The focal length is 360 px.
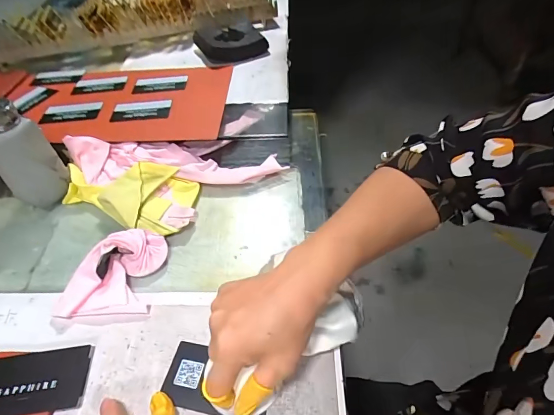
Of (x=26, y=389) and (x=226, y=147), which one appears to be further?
(x=226, y=147)

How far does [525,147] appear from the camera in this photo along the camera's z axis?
0.237 meters

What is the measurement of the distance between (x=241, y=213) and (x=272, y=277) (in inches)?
6.87

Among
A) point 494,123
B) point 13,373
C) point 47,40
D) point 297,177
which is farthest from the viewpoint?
point 47,40

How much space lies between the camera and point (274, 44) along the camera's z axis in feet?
2.232

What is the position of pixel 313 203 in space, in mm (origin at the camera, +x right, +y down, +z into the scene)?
(44, -5, 439)

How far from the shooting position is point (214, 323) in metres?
0.259

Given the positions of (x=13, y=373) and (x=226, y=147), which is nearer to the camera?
(x=13, y=373)

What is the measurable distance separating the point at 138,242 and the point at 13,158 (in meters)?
0.179

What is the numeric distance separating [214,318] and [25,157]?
1.014 feet

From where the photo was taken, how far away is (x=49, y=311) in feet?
1.139

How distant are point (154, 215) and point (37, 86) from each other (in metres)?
0.408

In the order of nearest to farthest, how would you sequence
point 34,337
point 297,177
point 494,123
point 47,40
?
point 494,123
point 34,337
point 297,177
point 47,40

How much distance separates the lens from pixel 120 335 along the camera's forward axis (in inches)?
12.85

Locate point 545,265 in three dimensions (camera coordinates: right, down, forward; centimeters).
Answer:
(14.7, 3.2, 19.7)

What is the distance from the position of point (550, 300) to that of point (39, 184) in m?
0.502

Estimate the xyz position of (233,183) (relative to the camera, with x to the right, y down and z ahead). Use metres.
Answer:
(-0.056, -0.031, 0.462)

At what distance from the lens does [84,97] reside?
59.8 centimetres

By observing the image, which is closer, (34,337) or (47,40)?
(34,337)

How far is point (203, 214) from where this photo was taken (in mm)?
438

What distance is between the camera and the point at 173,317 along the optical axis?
33.5 cm

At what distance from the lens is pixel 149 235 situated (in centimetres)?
38.8
